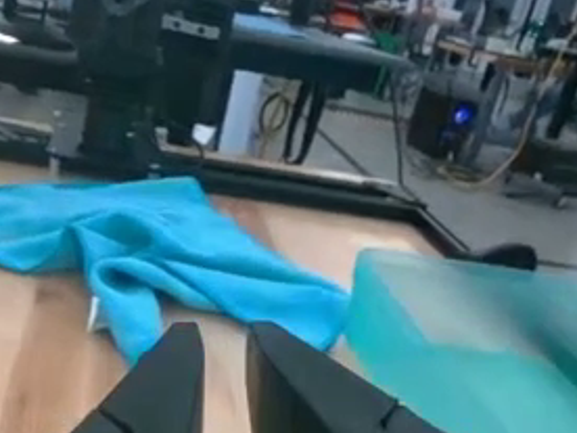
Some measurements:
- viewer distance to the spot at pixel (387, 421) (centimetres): 7
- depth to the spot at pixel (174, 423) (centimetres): 7
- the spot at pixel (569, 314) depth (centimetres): 56
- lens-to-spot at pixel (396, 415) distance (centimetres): 8
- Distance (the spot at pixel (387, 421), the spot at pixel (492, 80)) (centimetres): 538
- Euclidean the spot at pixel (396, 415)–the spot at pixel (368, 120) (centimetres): 570
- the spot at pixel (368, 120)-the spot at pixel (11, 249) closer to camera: spot at pixel (11, 249)
